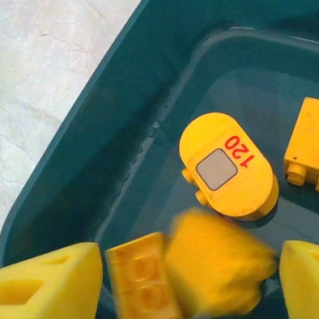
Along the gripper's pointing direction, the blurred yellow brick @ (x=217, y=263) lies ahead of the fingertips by 0.042 meters.
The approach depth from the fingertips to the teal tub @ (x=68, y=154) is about 0.090 meters.
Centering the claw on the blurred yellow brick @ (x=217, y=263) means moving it 0.014 meters to the right and 0.048 meters down.
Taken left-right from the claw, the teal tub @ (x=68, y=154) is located 0.068 meters to the left.
